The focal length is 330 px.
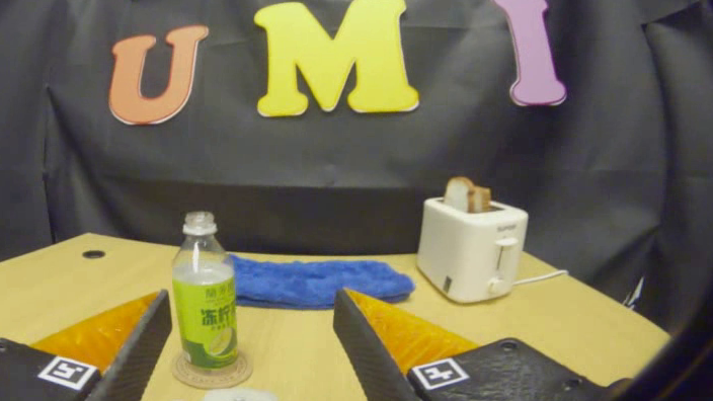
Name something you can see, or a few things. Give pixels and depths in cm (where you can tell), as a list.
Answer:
- white toaster (472, 249): 47.1 cm
- wooden table (30, 298): 32.0 cm
- clear water bottle (205, 288)
- blue cloth (319, 281): 56.6 cm
- round cork coaster (211, 378): 28.8 cm

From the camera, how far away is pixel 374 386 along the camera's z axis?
0.308ft

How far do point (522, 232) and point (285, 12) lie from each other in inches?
28.59

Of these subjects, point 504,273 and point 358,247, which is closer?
point 504,273

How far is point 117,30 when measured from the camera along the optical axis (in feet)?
2.213

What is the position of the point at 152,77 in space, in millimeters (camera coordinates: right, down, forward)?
(-532, -370, 683)

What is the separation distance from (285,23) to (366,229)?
1.872ft

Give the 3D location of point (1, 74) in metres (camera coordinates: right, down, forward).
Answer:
(-1.048, -0.404, 0.457)

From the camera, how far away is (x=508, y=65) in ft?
1.976

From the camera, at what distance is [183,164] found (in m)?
0.696

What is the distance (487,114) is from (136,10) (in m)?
1.050

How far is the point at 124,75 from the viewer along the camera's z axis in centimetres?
67.9

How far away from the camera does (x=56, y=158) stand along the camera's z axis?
2.226ft

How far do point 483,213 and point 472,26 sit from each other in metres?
0.454

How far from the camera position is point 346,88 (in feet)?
2.181

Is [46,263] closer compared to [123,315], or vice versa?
[123,315]

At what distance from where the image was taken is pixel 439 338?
0.354 feet

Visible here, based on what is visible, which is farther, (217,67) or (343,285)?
(217,67)
